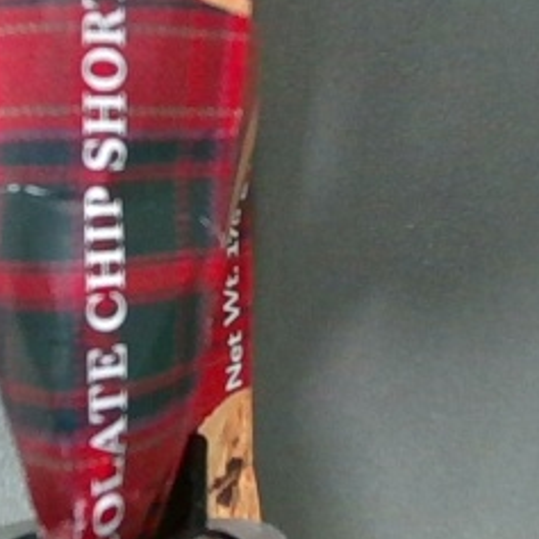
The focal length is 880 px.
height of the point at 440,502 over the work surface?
0.00 m

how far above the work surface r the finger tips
0.03 m

